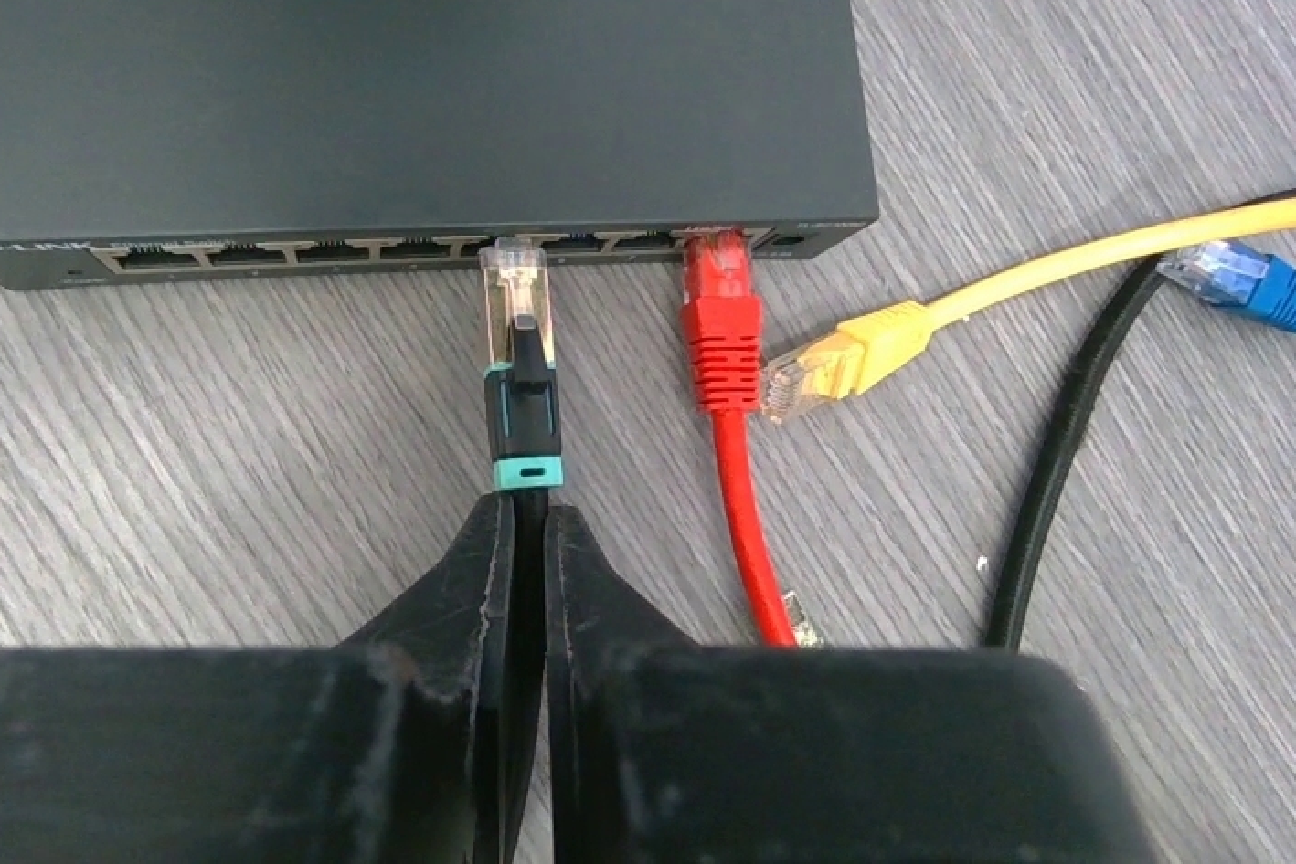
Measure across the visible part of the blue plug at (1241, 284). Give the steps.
True span ≈ 1.3 cm
Edges: (1233, 309), (1254, 251)
Span in pixels = √((1254 - 1233)² + (309 - 251)²) = 62 px
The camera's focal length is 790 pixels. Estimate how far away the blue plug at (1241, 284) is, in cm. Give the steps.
Depth = focal length · true span / span in pixels = 790 · 1.3 / 62 = 16.6 cm
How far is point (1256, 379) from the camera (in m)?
0.19
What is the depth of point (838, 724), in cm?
3.2
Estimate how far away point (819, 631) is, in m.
0.17
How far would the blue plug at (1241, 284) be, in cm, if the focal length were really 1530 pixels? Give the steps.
Depth = focal length · true span / span in pixels = 1530 · 1.3 / 62 = 32.1 cm
